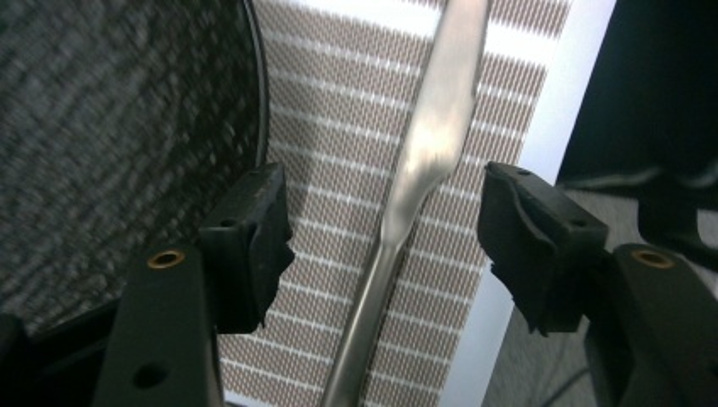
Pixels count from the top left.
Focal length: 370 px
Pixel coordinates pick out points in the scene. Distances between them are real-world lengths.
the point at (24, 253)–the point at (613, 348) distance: 19.8 cm
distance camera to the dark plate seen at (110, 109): 13.8 cm
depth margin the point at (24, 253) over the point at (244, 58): 2.1 cm
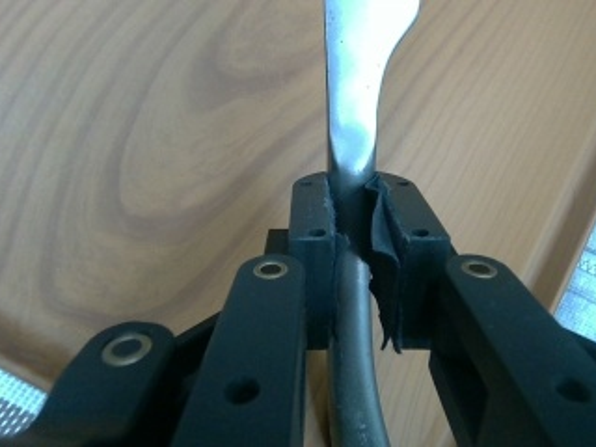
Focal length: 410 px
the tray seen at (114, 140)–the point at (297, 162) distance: 5.7 cm
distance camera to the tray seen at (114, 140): 12.6 cm
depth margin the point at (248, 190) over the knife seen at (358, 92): 4.5 cm
